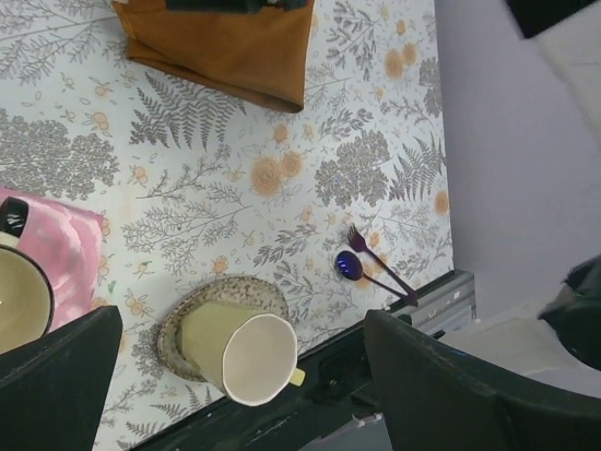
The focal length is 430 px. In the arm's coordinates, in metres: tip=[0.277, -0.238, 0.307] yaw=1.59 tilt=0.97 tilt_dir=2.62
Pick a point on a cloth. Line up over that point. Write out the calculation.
Cloth: pixel (249, 57)
Going straight down, the gripper lands at: (55, 262)
Error right in the image ≈ 0.203 m
Error up in the image ≈ 0.216 m
Image right, in the arm's axes = (cos(yaw), sin(yaw)) = (cos(1.59), sin(1.59)) = (-0.019, 1.000)
Image up, in the arm's axes = (-sin(yaw), cos(yaw)) = (-1.000, -0.019)
Move = error right × image right + error up × image up = 0.203 × (-0.019, 1.000) + 0.216 × (-1.000, -0.019) = (-0.220, 0.199) m
Target = tip + move = (0.277, -0.238) + (-0.220, 0.199) = (0.057, -0.039) m
Distance to move = √((-0.220)² + 0.199²) = 0.297 m
Already lined up (within 0.02 m)? 0.297 ≥ 0.02, so no
